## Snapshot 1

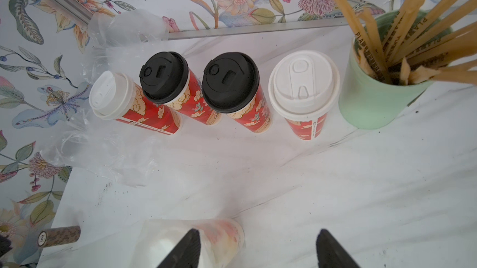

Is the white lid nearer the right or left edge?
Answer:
Left
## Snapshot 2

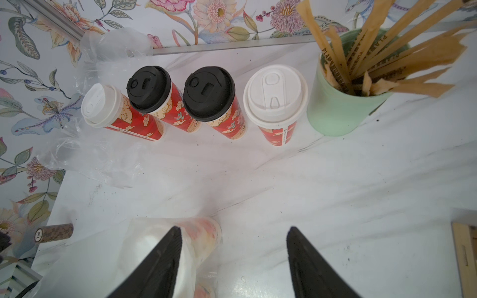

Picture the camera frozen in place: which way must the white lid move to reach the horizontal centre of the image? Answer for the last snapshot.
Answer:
Right
